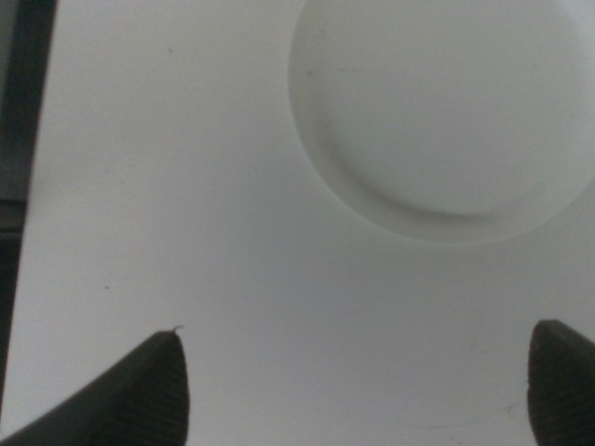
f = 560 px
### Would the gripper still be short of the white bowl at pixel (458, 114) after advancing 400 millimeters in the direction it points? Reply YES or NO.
NO

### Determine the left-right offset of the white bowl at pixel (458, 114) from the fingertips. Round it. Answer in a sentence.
Centering the tool tip on the white bowl at pixel (458, 114) calls for a sideways translation of 0.06 meters right.

